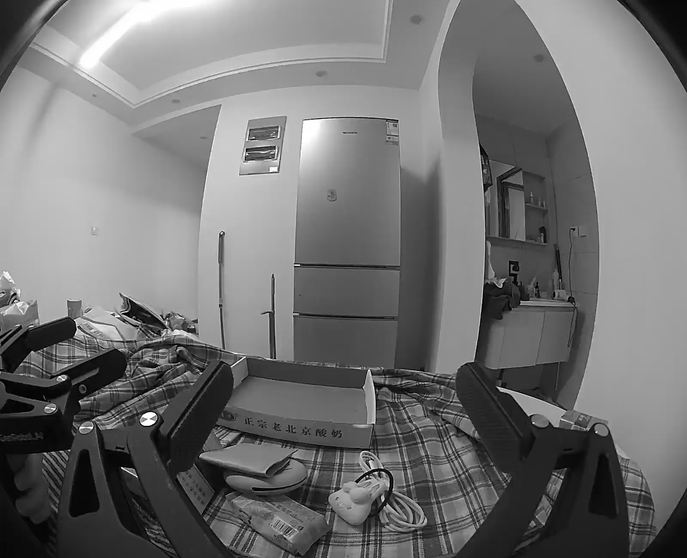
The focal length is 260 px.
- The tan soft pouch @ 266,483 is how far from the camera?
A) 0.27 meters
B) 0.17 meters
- B
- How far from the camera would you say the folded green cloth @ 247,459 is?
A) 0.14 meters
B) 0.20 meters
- B
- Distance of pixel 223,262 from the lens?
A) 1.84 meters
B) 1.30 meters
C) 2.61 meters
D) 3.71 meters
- A
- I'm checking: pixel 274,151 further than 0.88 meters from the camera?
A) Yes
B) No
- A
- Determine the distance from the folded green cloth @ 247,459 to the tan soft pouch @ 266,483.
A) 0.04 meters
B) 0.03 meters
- A
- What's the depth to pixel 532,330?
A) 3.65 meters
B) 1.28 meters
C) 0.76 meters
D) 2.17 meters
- B
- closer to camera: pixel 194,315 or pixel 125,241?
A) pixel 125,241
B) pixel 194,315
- A
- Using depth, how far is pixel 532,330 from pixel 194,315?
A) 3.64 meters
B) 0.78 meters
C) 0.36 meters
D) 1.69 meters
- A
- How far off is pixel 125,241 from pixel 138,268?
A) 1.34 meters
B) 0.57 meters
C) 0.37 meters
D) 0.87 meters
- C
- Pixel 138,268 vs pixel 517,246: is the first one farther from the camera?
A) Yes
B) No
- A
